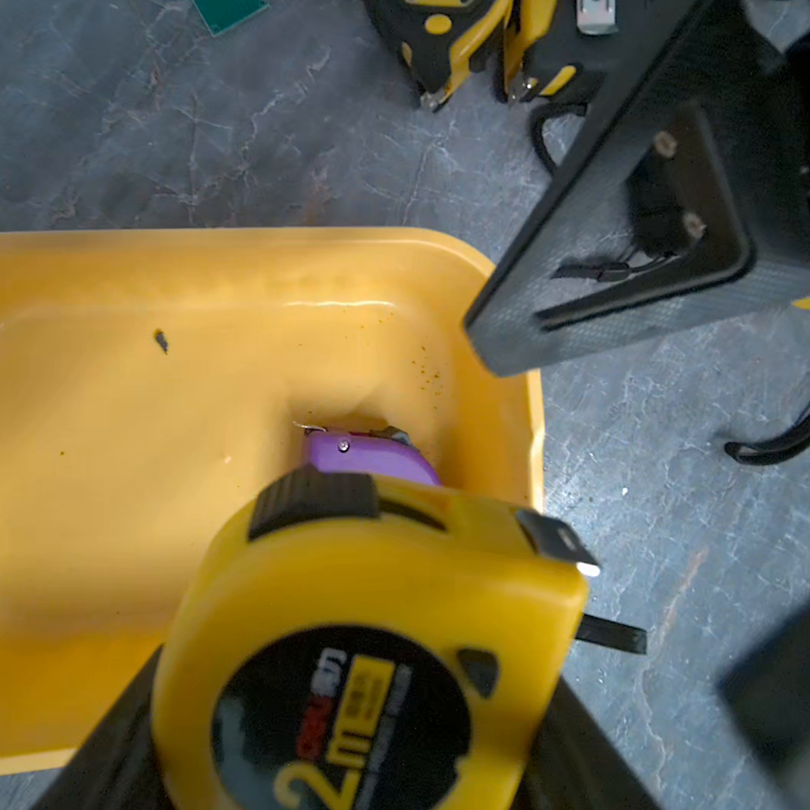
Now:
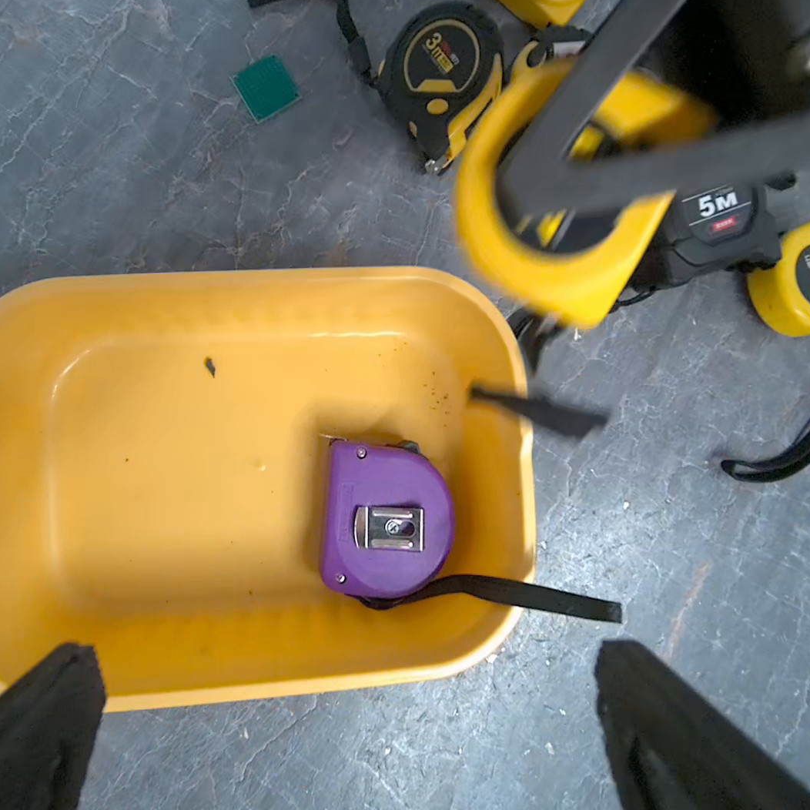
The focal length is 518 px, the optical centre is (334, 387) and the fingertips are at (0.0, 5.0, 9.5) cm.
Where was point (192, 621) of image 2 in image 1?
[148, 639]
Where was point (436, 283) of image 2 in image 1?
[432, 247]
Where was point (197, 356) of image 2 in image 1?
[145, 329]
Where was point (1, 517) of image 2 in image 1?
out of view
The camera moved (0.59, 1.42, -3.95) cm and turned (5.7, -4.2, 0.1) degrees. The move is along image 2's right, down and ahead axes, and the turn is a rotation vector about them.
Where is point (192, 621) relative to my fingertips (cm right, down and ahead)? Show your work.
Same point in image 1: (148, 639)
Lens distortion: small
With the camera's turn undone = (148, 639) rotated by (-5.7, 4.2, -0.1) degrees = (181, 699)
Parallax in y = 699 − 621 = 78 px
Pixels from centre = 699 − 387 = 312 px
Depth = (focal length × move down − pixels from centre × move ahead) ÷ parallax = (518 × 1.42 − 312 × (-3.95)) ÷ 78 = (735.56 − (-1232.4)) ÷ 78 = 1967.96 ÷ 78 = 25.2 cm
Right of the camera ≈ -6.9 cm
Down from the camera ≈ 10.8 cm
Offset = (right, down, depth) − fingertips = (-6.9, 10.8, 25.2) − (0.0, 5.0, 9.5) = (-6.9, 5.8, 15.7) cm
Would closing now pinch that exact spot? no
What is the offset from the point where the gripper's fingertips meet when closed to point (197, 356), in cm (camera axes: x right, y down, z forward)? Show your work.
Same point in image 1: (145, 329)
Lens distortion: small
With the camera's turn undone = (145, 329) rotated by (-5.7, 4.2, -0.1) degrees = (188, 382)
Parallax in y = 382 − 356 = 26 px
Pixels from centre = 382 − 387 = -5 px
Depth = (focal length × move down − pixels from centre × move ahead) ÷ parallax = (518 × 1.42 − (-5) × (-3.95)) ÷ 26 = (735.56 − 19.75) ÷ 26 = 715.81 ÷ 26 = 27.5 cm
Right of the camera = (x − centre x) × depth ÷ focal length = (197 − 334) × 27.5 ÷ 518 = -7.3 cm
Down from the camera = (y − centre y) × depth ÷ focal length = (356 − 387) × 27.5 ÷ 518 = -1.6 cm
Offset = (right, down, depth) − fingertips = (-7.3, -1.6, 27.5) − (0.0, 5.0, 9.5) = (-7.3, -6.6, 18.0) cm
Would closing now pinch that exact spot? no
